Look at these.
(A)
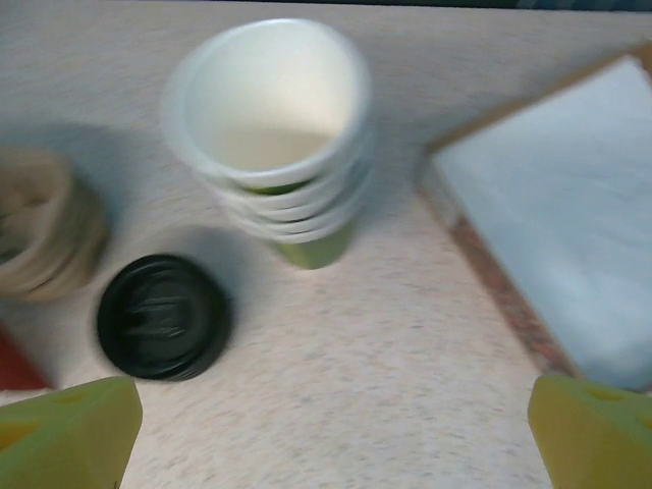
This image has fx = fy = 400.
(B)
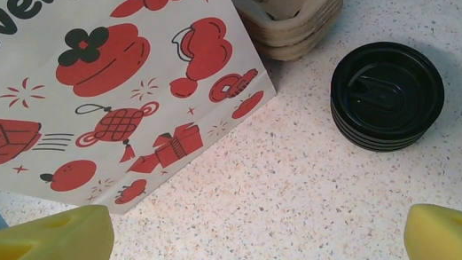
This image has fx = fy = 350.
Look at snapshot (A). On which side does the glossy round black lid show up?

left

